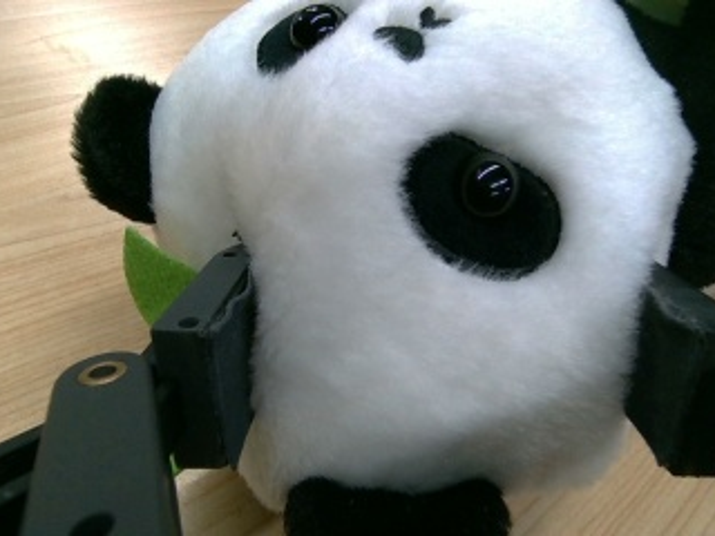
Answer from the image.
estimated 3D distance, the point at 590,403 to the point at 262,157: 7.1 cm
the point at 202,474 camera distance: 12.8 cm
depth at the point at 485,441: 6.9 cm
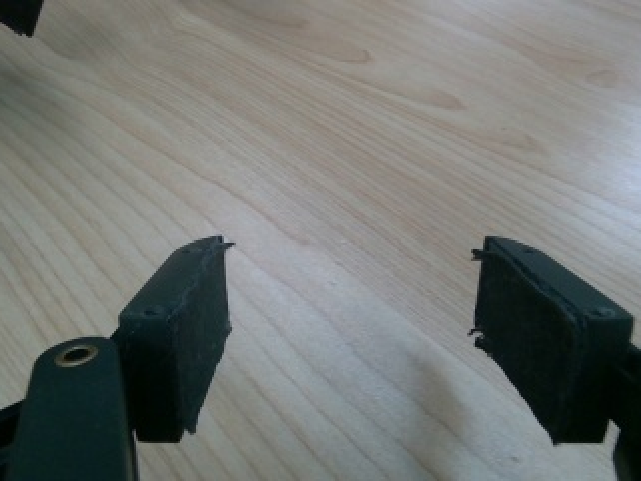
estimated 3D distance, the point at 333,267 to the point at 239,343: 3.9 cm
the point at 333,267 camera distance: 14.6 cm
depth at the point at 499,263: 8.9 cm
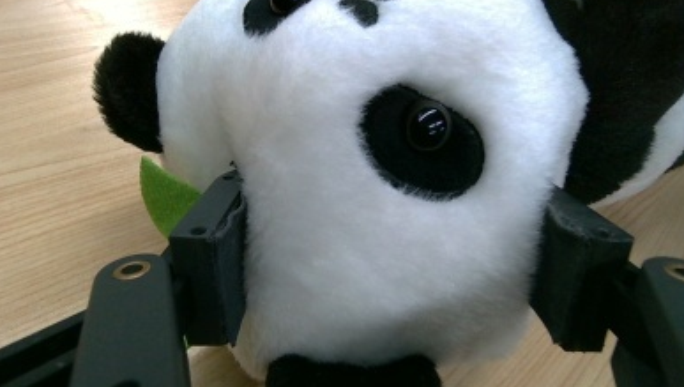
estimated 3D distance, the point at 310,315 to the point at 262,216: 2.2 cm
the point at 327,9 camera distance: 8.5 cm
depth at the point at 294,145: 8.5 cm
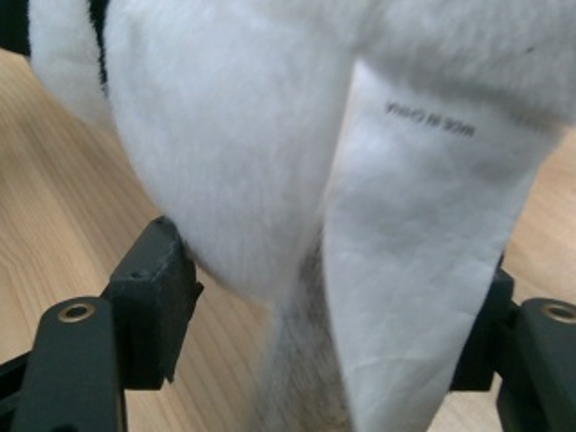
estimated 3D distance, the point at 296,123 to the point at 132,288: 4.3 cm
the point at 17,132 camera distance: 26.8 cm
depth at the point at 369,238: 6.2 cm
